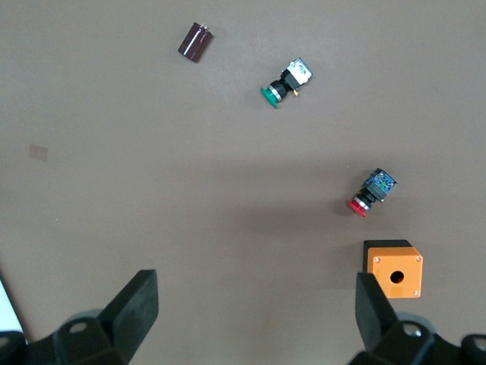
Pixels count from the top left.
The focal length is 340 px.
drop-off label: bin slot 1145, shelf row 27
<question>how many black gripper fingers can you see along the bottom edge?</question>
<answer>there are two black gripper fingers.</answer>
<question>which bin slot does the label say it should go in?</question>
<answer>it should go in bin slot 1145.</answer>
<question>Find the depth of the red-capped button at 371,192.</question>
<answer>approx. 0.540 m</answer>
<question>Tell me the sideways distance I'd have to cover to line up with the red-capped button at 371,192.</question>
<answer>0.157 m right</answer>
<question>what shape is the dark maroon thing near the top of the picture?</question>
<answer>a short cylinder</answer>
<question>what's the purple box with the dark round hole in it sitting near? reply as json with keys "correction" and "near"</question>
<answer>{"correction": "the box with the dark round hole is orange, not purple", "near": "the right gripper finger"}</answer>
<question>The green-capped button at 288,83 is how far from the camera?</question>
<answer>approx. 0.513 m</answer>
